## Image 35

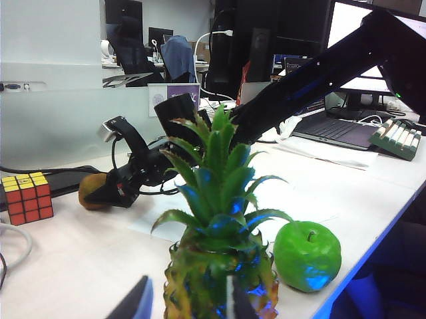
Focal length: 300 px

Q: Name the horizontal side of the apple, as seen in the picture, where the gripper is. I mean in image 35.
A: Left.
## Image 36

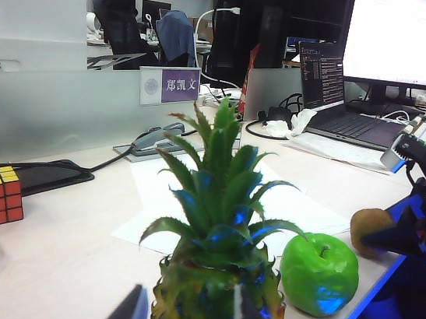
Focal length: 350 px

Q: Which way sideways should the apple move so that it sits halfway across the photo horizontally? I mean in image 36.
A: Left.
